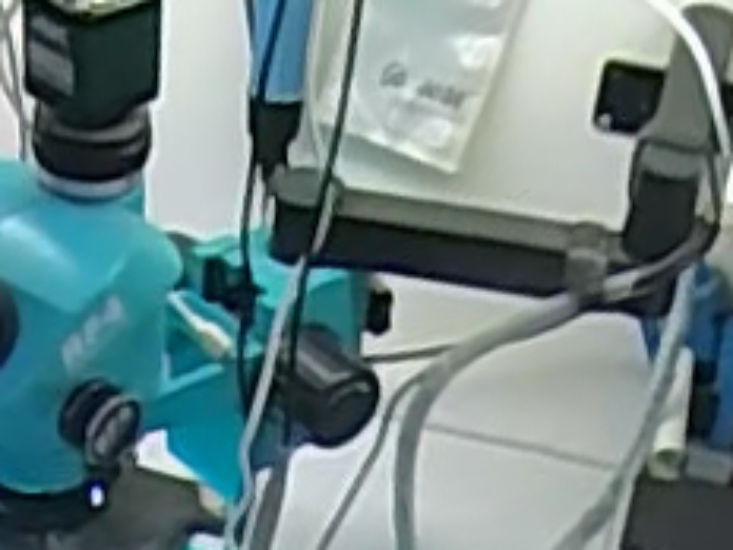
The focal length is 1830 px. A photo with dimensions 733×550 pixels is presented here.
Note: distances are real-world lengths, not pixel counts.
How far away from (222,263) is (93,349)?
0.518 ft

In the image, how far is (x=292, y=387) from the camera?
2.632 feet

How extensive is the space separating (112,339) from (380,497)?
10.05 inches

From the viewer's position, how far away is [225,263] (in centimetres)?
84.7

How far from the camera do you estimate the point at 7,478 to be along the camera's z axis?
0.79 metres

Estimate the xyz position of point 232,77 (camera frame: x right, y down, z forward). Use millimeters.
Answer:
(-65, -94, 881)

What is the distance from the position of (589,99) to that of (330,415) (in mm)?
250

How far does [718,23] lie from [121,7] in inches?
14.12

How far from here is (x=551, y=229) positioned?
0.84 meters

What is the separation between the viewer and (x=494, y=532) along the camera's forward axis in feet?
3.57

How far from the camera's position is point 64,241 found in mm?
737

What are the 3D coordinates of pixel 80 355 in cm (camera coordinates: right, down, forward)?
(-11.0, 3.1, 69.7)

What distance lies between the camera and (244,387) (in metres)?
0.81

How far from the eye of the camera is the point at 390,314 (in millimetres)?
897

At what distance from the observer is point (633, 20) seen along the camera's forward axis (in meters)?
0.93

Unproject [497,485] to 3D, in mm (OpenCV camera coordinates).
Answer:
(79, 128, 1119)

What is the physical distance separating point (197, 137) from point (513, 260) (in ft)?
0.61
